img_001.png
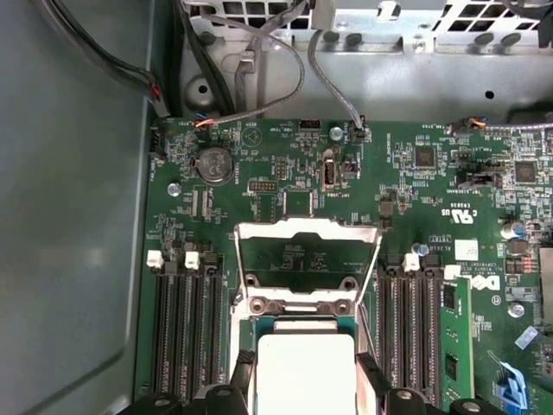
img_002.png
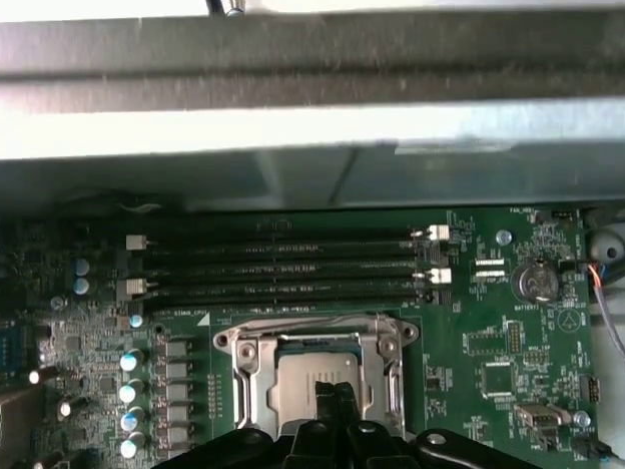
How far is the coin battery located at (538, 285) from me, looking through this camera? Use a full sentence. The distance from the camera to the coin battery located at (538, 285) comes out to 198 mm.
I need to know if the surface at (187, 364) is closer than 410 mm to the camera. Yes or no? Yes
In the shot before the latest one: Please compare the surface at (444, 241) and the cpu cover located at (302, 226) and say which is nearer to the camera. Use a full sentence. Of the surface at (444, 241) and the cpu cover located at (302, 226), the camera is closer to the cpu cover located at (302, 226).
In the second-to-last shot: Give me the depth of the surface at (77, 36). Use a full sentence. The range from the camera to the surface at (77, 36) is 123 mm.
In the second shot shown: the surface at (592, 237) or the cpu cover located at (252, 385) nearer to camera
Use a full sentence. Of the surface at (592, 237) and the cpu cover located at (252, 385), nearest the camera position is the cpu cover located at (252, 385).
